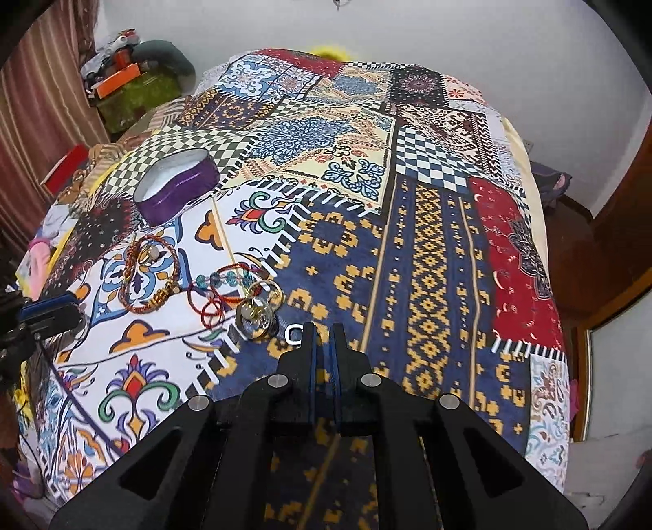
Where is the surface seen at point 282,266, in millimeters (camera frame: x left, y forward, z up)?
(21, 150, 2)

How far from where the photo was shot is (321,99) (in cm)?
43.4

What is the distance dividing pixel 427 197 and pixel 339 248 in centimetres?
11.8

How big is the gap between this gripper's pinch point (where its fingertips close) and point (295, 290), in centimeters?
3.0

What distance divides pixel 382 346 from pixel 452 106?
0.563 m

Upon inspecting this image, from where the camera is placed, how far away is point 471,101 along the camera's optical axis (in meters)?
0.401

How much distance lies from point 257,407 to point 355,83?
693mm

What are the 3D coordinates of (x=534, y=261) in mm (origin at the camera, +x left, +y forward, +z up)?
(-204, 172, 8)

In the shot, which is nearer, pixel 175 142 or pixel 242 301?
pixel 242 301

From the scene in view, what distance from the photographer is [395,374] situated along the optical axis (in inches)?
4.26

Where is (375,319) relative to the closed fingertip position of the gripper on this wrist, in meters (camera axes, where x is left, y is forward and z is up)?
(-0.031, 0.007, 0.009)

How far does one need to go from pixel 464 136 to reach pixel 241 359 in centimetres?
52.4

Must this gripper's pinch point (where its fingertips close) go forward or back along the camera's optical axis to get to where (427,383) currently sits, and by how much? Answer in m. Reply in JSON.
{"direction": "back", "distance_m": 0.022}

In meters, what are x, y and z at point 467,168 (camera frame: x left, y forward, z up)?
(-0.198, 0.272, 0.134)

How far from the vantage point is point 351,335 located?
12.7cm

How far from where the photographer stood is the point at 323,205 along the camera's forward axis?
0.621 feet

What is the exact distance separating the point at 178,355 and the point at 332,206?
0.148 m

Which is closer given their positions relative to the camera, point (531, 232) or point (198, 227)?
point (198, 227)

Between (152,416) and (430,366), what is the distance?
136mm

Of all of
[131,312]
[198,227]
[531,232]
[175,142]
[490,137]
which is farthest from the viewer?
[490,137]

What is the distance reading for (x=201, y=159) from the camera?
24.4 cm

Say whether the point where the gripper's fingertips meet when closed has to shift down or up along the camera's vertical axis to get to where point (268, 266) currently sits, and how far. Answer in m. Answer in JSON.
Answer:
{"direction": "up", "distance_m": 0.038}

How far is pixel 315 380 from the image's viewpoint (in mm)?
82

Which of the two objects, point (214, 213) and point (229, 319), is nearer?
point (229, 319)

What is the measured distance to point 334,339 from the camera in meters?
0.103

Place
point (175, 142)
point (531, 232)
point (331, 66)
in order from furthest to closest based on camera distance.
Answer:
1. point (331, 66)
2. point (175, 142)
3. point (531, 232)

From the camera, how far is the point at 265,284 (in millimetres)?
141
